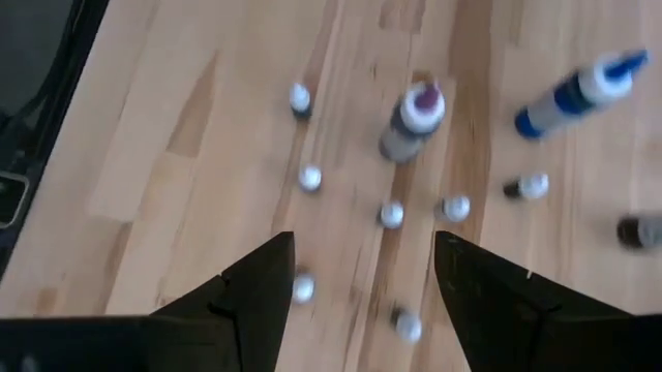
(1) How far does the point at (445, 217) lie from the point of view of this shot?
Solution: approx. 12.0 in
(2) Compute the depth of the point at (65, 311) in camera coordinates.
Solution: approx. 11.3 in
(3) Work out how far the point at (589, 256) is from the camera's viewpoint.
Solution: approx. 12.0 in
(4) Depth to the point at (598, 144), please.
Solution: approx. 12.8 in
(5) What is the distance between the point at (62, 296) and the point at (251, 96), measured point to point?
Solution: approx. 9.5 in
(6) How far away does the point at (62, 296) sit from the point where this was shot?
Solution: approx. 11.4 in
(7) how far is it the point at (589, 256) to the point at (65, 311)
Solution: approx. 18.3 in
